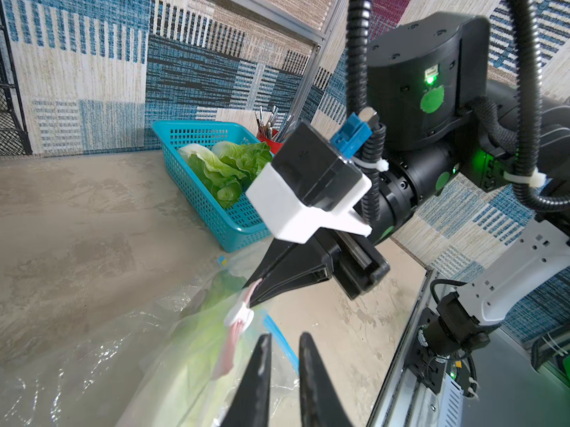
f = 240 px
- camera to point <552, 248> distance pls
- Estimated at 339 millimetres.
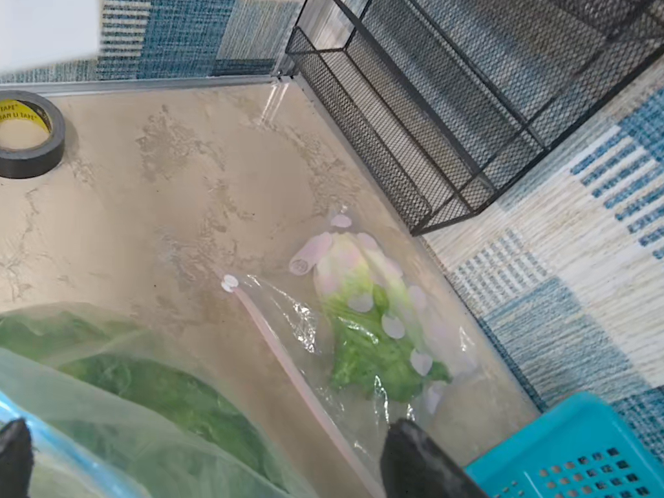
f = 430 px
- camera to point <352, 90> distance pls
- Estimated at 732 millimetres.
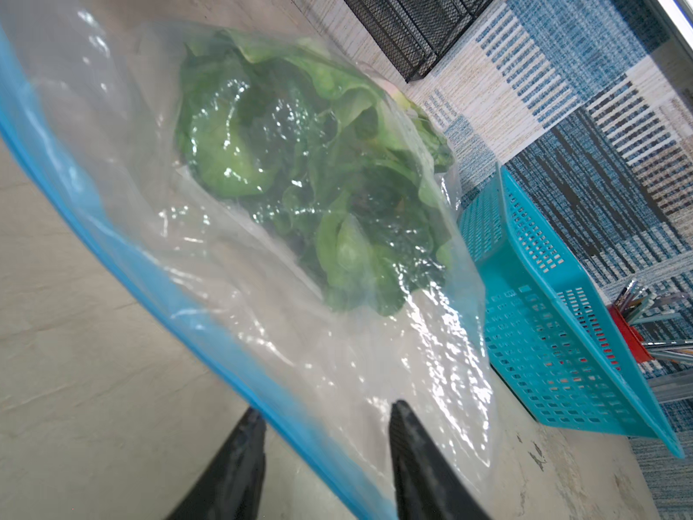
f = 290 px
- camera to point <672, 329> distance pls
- Estimated at 626 millimetres.
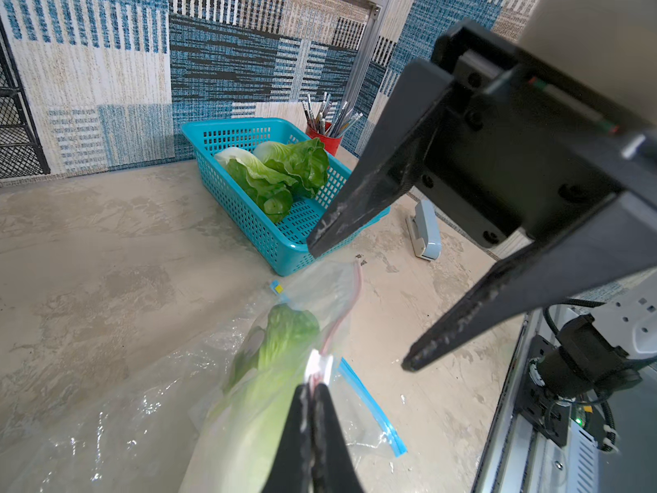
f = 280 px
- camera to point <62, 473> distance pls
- Estimated at 228 millimetres.
